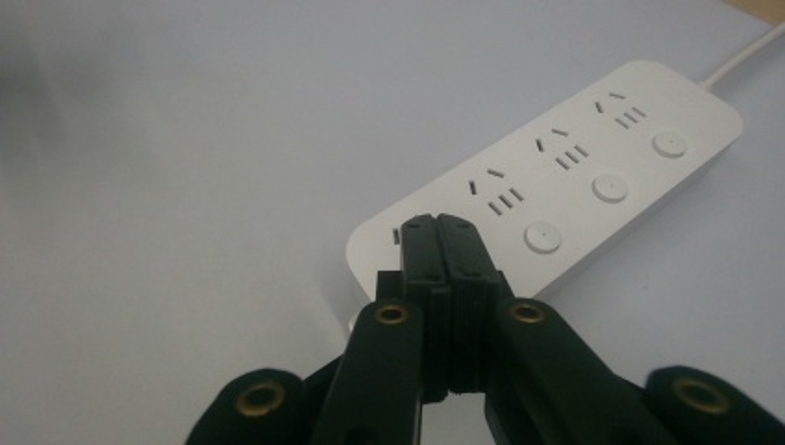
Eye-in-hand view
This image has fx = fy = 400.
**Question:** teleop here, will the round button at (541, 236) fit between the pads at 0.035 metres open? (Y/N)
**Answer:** Y.

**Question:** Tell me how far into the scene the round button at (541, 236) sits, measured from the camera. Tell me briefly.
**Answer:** 0.167 metres.

